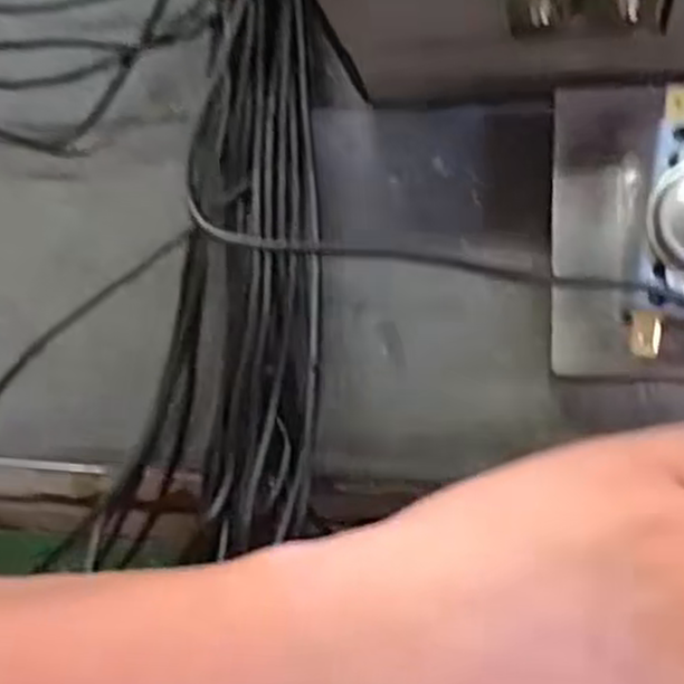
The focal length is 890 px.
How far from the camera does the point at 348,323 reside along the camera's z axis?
275 millimetres

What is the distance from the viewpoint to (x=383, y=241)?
274 millimetres

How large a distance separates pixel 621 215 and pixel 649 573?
10.0 centimetres

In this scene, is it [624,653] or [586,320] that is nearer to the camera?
[624,653]

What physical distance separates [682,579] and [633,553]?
0.040ft

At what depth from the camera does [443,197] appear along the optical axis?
277 millimetres

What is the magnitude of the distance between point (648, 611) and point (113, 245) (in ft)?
0.652

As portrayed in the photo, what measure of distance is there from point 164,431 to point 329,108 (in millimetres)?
116

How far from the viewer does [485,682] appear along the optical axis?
0.181 m

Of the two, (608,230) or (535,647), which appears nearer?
(535,647)

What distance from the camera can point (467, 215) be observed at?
0.274 metres

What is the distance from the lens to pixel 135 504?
0.287 metres

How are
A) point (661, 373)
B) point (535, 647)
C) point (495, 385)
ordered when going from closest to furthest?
1. point (535, 647)
2. point (661, 373)
3. point (495, 385)

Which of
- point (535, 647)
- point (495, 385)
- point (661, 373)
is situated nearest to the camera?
point (535, 647)

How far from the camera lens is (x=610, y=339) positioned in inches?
9.23

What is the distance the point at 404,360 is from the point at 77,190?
0.128 m

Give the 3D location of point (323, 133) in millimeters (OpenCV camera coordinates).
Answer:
(-6, -67, 289)

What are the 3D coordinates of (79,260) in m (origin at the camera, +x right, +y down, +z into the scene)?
(-0.087, -0.027, 0.304)

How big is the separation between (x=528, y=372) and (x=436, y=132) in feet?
0.272

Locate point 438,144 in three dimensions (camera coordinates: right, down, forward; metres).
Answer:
(0.031, -0.063, 0.283)

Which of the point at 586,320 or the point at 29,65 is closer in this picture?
the point at 586,320

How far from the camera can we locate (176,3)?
28.8 centimetres

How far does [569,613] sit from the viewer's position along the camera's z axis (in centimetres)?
18.6
